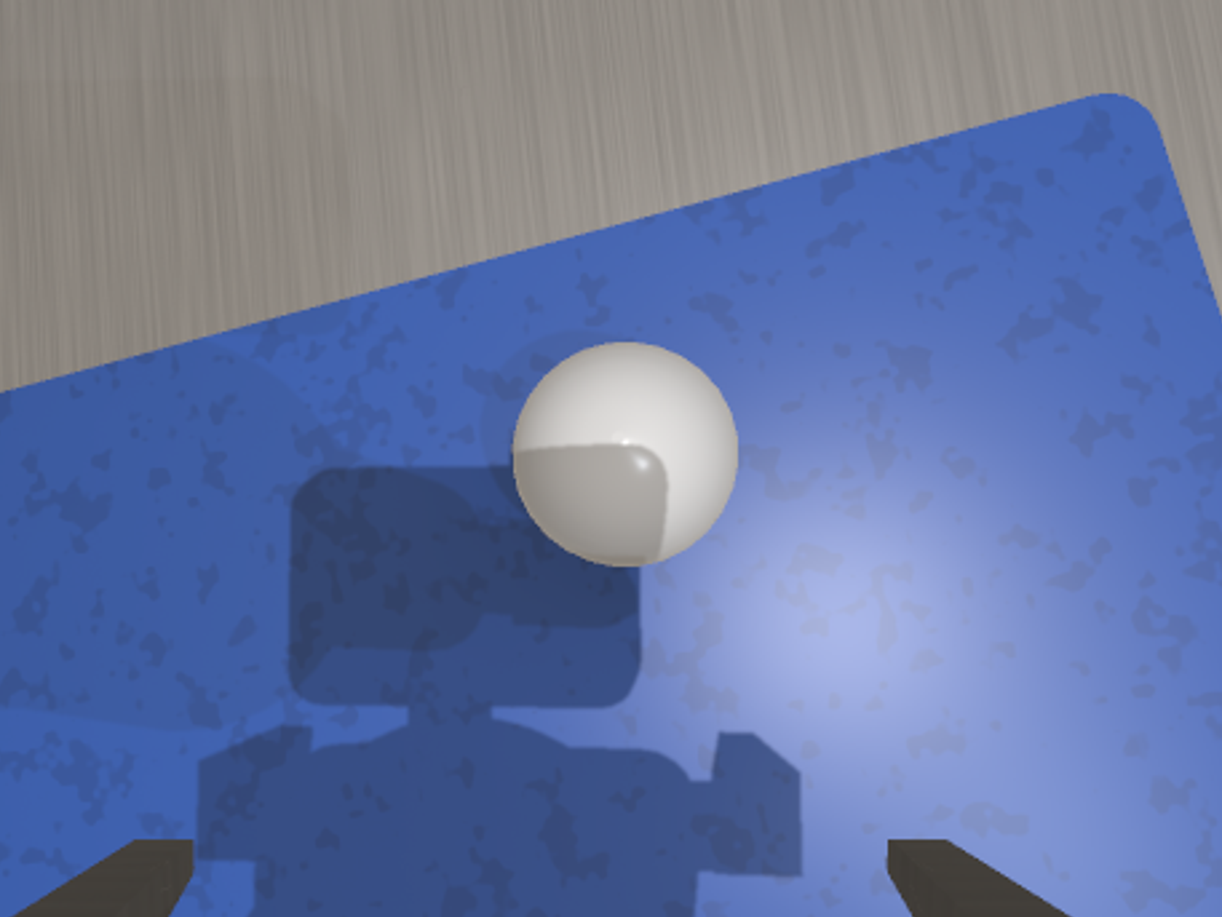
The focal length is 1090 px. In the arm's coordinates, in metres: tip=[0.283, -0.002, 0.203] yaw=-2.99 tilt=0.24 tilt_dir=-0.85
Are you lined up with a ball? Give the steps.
Ball: at (624, 453)
Spot straight below the gripper: (607, 736)
Gap right in the image ≈ 0.007 m
Gap up in the image ≈ 0.053 m
Image right, in the arm's axes = (cos(yaw), sin(yaw)) = (cos(-2.99), sin(-2.99)) = (-0.989, -0.151)
Image up, in the arm's axes = (-sin(yaw), cos(yaw)) = (0.151, -0.989)
Move = gap right · image right + gap up · image up = 0.007 · (-0.989, -0.151) + 0.053 · (0.151, -0.989) = (0.001, -0.053) m
Goal = tip + move = (0.283, -0.002) + (0.001, -0.053) = (0.284, -0.055) m
Length of the move = √(0.001² + (-0.053)²) = 0.053 m
Lined up (within 0.02 m)? 0.053 ≥ 0.02, so no
